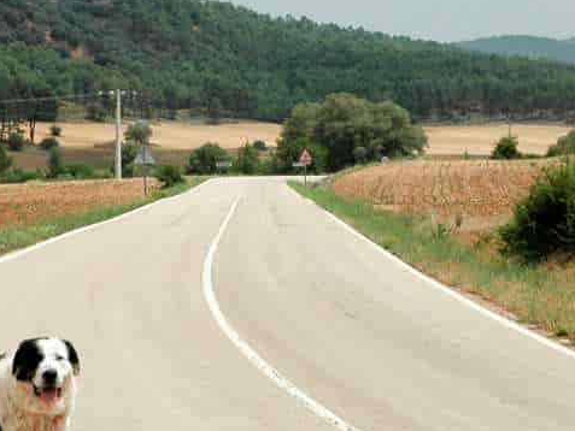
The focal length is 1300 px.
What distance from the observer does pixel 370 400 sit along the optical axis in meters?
12.3

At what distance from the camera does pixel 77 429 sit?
1035cm

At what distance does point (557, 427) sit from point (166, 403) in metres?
3.46

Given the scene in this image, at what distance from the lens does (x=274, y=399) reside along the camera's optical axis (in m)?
12.2

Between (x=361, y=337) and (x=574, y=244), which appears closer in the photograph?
(x=361, y=337)

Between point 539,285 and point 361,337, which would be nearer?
point 361,337

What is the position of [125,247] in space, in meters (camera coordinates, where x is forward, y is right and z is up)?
(33.33, -4.10, -0.82)

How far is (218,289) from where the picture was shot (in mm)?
23177

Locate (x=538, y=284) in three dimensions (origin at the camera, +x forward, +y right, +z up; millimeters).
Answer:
(25843, 5010, -1386)

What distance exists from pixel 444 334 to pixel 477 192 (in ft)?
182

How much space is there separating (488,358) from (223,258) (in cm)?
1565

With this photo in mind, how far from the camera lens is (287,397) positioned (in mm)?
12306

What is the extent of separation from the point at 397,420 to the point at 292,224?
113 ft

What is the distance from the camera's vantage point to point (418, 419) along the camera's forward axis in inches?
446

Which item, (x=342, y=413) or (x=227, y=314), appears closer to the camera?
(x=342, y=413)

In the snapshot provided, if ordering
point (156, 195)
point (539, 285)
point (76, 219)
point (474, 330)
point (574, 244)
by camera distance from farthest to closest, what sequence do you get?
point (156, 195) > point (76, 219) > point (574, 244) > point (539, 285) > point (474, 330)

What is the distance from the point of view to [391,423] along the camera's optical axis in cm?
1109

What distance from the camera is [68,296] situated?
68.7ft

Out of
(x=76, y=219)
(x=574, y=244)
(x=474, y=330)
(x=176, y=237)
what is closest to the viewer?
(x=474, y=330)

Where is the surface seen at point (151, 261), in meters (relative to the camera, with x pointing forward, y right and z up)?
(28.95, -3.00, -1.03)

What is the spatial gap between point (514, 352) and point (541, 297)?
637 cm

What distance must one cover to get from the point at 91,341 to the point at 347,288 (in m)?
8.44

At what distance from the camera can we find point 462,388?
43.2 feet
